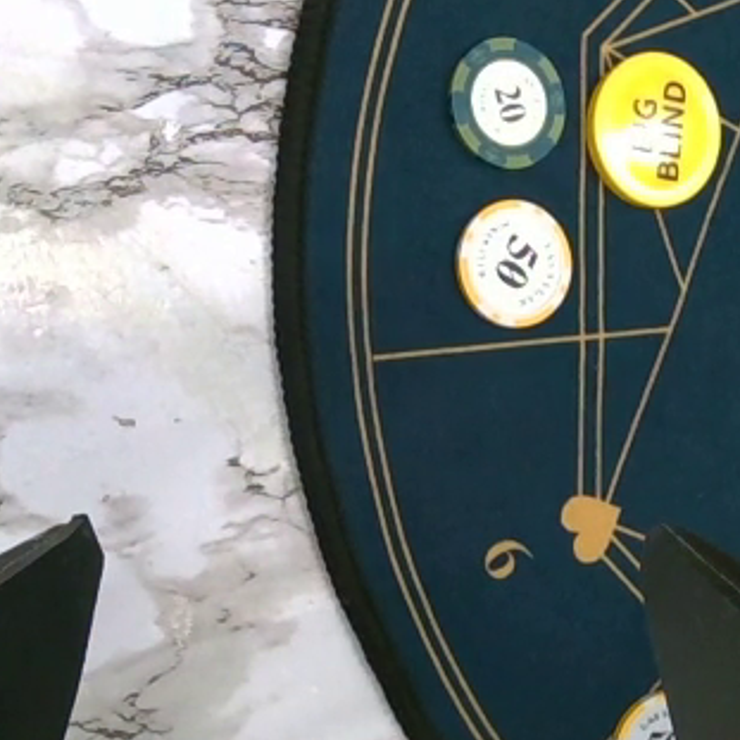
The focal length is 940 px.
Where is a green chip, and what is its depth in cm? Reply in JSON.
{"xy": [505, 86], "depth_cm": 29.1}
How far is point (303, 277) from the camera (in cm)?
27.5
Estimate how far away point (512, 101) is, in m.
0.29
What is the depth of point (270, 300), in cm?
27.7
